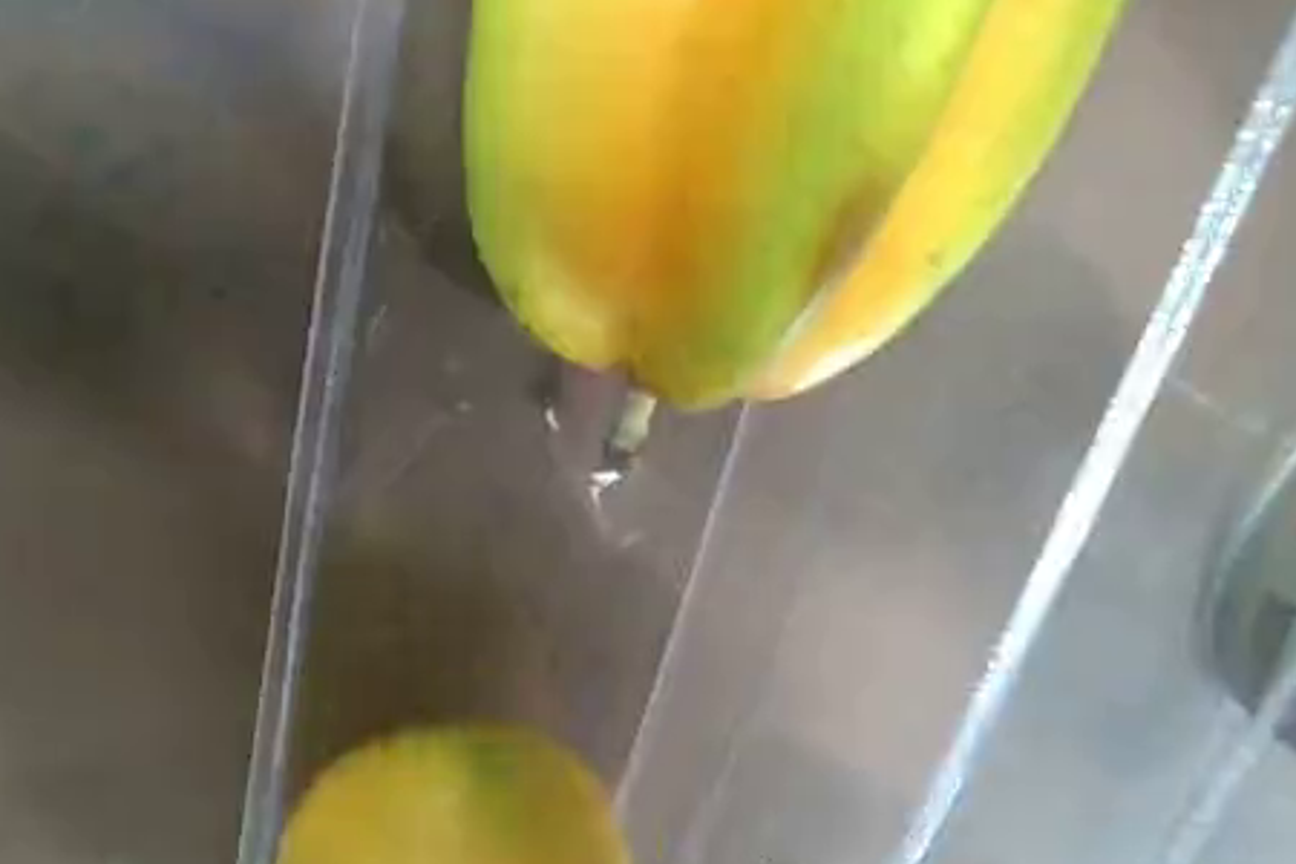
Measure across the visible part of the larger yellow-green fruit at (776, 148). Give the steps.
Real size ≈ 6.8 cm
Edge pixels: (465, 148), (1052, 148)
Size in the image = 1052 - 465 = 587 px
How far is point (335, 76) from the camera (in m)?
0.150
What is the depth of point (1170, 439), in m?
0.213
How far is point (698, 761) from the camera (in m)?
0.225
